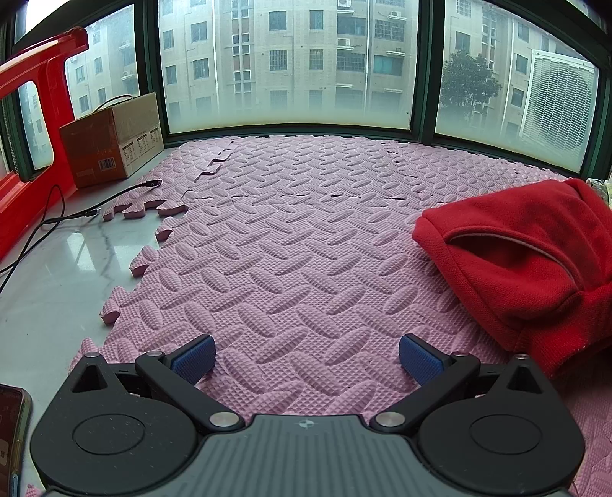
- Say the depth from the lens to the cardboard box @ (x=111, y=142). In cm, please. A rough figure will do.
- 37 cm.
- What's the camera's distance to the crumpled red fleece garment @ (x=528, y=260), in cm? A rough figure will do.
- 14 cm.
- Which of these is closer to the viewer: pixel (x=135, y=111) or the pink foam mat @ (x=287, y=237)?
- The pink foam mat @ (x=287, y=237).
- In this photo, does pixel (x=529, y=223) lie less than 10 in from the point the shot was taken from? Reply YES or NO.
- YES.
